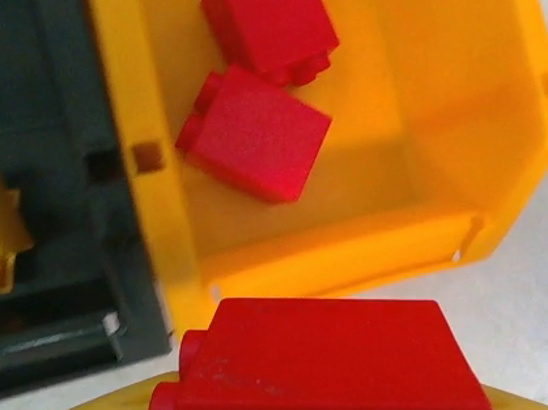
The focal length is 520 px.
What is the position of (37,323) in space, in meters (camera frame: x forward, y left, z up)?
(0.147, 0.066, -0.033)

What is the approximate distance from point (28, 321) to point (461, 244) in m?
0.143

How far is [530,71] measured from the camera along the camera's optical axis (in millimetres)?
142

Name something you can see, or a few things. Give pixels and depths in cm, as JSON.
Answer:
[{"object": "yellow-orange bin", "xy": [345, 250], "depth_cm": 16.2}]

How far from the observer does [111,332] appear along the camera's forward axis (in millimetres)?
146

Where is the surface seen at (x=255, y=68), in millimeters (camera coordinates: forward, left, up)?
(167, 6, 44)

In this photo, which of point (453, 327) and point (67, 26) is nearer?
point (67, 26)

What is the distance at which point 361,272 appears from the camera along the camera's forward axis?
0.565ft

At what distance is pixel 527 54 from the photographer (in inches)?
5.59

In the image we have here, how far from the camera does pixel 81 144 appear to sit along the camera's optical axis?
0.371 feet

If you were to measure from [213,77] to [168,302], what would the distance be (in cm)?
7.2

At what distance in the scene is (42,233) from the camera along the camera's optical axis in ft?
0.596

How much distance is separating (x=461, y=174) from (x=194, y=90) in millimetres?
103

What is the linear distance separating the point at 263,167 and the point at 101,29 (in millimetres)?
67

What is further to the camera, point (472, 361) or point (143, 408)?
point (472, 361)

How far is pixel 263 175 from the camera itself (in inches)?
6.52

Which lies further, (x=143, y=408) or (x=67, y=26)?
(x=67, y=26)

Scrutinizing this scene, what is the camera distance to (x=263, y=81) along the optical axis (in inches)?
6.54
